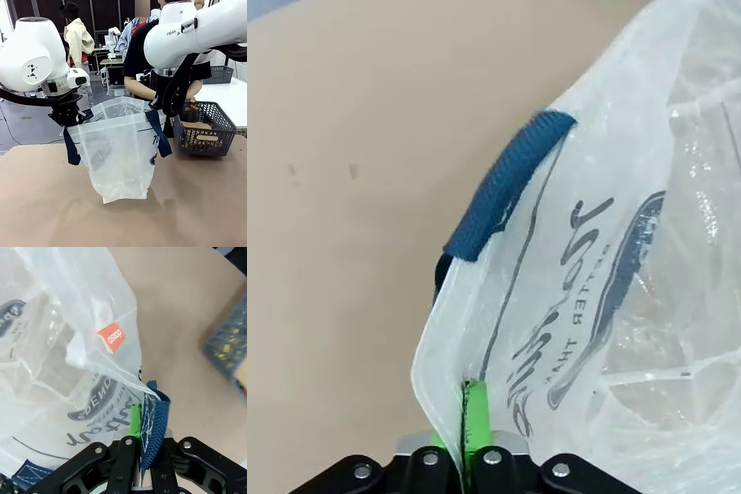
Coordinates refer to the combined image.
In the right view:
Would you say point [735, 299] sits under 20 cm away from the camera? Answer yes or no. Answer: no
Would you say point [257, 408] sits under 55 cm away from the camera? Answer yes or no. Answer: yes
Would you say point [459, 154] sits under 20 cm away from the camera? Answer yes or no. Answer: no
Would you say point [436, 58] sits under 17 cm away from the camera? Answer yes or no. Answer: no
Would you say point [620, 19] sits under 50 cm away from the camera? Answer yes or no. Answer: yes
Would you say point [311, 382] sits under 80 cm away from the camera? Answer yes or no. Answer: yes
